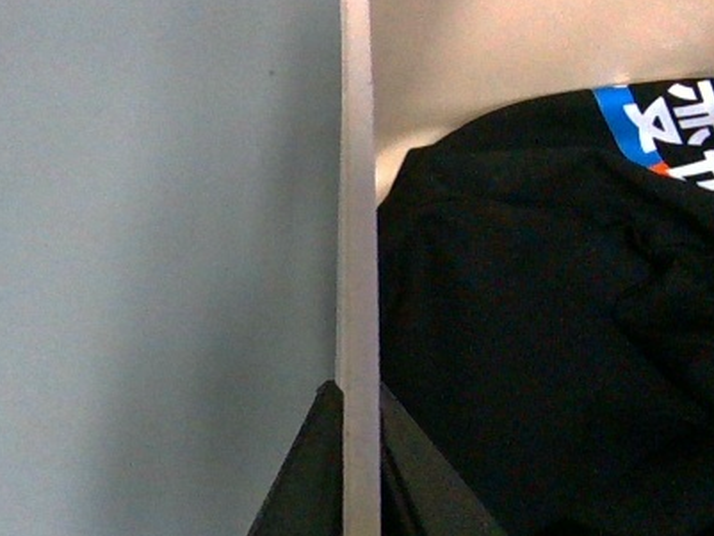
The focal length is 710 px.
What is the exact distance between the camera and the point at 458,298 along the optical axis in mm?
251

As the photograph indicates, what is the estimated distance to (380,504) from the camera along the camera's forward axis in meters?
0.077

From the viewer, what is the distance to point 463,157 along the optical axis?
267 mm

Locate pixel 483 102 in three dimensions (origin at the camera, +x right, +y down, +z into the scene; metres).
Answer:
(0.048, -0.063, 0.279)

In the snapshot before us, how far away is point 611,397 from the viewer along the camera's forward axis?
0.248 m

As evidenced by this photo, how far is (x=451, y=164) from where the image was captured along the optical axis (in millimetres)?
268

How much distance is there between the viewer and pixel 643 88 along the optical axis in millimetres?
285

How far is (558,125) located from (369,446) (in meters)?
0.224

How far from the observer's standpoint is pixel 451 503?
75 mm

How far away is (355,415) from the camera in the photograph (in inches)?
3.10

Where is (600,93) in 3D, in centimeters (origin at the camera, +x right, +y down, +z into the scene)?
(9.2, -6.6, 28.2)

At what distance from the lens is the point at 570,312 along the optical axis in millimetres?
257

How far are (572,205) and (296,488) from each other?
0.218m

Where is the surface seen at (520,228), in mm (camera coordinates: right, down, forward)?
(58, -14, 264)
